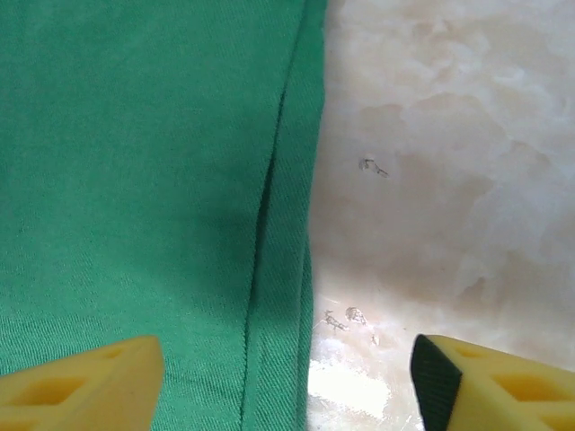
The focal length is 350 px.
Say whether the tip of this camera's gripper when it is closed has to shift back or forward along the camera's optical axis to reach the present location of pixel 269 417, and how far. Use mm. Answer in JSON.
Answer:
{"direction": "forward", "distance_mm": 60}

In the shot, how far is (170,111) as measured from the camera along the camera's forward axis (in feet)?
0.528

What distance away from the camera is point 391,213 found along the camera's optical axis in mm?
166

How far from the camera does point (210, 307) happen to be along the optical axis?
156 millimetres

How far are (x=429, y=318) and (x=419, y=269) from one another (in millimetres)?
23

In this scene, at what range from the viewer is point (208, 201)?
0.157 m

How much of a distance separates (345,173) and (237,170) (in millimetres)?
52

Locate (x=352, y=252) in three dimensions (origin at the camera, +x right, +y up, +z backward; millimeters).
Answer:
(31, -16, -169)

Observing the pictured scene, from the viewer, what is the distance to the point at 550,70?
156 mm

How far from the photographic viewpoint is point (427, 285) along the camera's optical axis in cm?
16.5

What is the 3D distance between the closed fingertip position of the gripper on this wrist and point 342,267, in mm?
81

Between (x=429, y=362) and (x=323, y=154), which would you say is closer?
(x=429, y=362)

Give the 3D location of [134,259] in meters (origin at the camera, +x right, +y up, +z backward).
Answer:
(-0.072, -0.019, -0.166)

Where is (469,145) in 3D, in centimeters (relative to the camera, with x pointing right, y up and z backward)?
(8.4, 3.4, -16.1)

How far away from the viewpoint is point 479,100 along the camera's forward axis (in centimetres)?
16.0

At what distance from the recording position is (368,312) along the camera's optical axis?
0.168m

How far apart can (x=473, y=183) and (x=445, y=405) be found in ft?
0.376

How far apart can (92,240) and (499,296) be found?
194 mm

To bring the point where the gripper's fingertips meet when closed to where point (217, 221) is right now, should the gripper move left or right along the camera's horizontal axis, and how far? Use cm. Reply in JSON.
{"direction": "left", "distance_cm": 3.1}

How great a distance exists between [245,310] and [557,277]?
0.140m

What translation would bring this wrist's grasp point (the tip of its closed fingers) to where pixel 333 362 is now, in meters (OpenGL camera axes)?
(0.022, -0.034, -0.078)

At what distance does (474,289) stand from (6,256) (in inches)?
9.01

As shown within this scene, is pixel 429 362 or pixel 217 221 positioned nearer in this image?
pixel 429 362

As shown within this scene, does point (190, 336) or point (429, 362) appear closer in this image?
point (429, 362)

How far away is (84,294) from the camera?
17.1 cm
